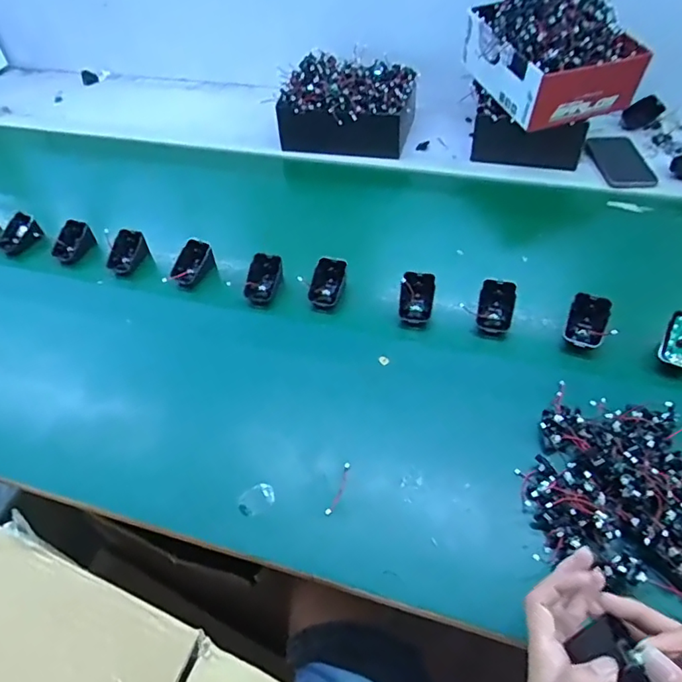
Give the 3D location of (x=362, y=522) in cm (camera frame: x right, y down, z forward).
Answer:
(2.1, 17.8, 50.6)

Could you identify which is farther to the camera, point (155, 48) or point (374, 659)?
point (155, 48)

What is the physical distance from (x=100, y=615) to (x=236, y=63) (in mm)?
1308

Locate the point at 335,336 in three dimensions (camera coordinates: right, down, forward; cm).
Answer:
(-0.8, -0.6, 68.7)

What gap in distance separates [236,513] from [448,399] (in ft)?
0.898

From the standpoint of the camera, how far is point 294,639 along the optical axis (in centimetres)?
55.8

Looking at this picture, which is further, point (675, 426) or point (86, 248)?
point (86, 248)

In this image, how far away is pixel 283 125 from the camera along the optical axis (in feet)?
3.153

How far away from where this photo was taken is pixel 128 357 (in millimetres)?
695

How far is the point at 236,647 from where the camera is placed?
71.4cm

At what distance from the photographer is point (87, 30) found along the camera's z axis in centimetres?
130.8

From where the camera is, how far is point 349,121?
910mm

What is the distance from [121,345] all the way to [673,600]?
67.3 centimetres

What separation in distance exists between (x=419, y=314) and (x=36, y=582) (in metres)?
0.494

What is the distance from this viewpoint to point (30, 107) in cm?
121.1

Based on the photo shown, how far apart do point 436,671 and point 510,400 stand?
2.316 ft

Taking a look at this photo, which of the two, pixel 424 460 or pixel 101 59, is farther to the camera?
pixel 101 59

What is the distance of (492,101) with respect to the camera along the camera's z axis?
893mm

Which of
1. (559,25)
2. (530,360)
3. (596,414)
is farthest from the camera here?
(559,25)

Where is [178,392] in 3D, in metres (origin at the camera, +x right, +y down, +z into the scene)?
(-0.217, 0.068, 0.685)

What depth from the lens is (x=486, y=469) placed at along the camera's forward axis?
53.8cm

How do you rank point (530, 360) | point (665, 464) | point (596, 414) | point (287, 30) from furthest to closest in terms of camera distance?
point (287, 30)
point (530, 360)
point (596, 414)
point (665, 464)

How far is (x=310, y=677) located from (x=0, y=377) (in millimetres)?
531
